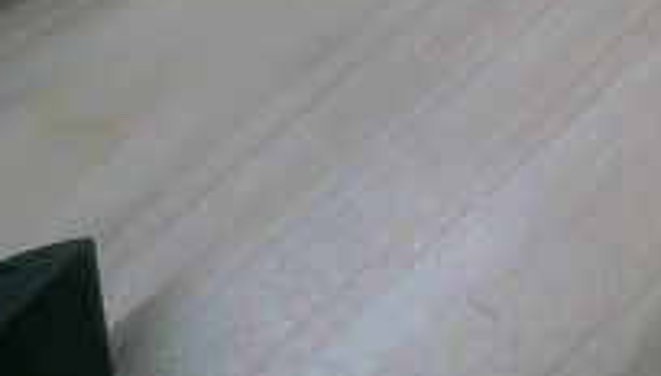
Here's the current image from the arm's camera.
Euclidean the spot at (95,286)–the spot at (66,76) (mm):
43
the spot at (588,277) z-depth (mm):
86
camera depth of the spot at (95,286) (mm):
75
